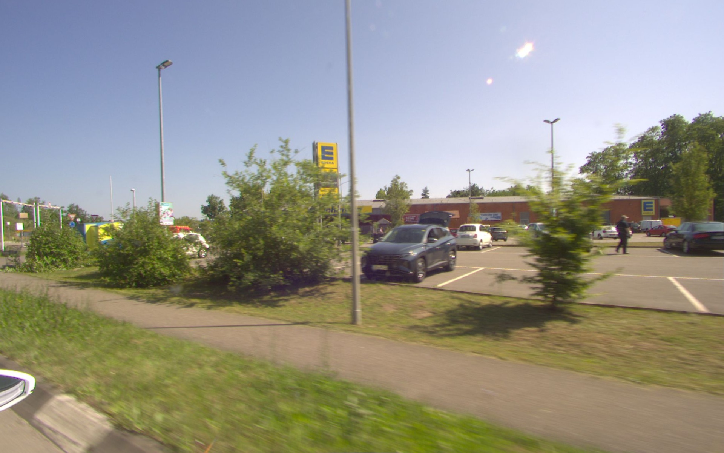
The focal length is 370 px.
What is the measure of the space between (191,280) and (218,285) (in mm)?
1850

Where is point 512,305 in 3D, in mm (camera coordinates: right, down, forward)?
(3161, 1454, 7784)

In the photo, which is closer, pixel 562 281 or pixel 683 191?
pixel 562 281

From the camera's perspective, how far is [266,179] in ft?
33.3

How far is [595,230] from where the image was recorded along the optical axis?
658 cm

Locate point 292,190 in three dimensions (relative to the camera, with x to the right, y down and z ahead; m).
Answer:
(-2.00, -1.18, 10.58)

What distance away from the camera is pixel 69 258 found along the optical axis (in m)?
19.2

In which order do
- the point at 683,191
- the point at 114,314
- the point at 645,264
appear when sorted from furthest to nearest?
1. the point at 683,191
2. the point at 645,264
3. the point at 114,314

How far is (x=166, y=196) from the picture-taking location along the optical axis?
589 inches

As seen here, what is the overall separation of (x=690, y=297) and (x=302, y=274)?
9.57m

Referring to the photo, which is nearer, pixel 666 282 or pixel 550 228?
pixel 550 228

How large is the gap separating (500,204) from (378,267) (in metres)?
55.5

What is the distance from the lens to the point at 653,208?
193 feet

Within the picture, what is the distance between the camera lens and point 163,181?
14.8 m

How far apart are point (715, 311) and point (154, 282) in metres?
15.2

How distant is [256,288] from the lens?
11.2 m

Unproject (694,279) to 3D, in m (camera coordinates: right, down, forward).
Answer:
(9.53, 1.26, 10.62)

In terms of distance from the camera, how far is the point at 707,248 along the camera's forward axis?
52.3 ft

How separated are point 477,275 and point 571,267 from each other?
16.7ft

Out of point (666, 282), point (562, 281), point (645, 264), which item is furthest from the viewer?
point (645, 264)

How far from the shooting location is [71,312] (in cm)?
662

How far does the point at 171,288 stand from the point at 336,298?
6160 millimetres

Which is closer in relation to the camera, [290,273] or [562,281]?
[562,281]
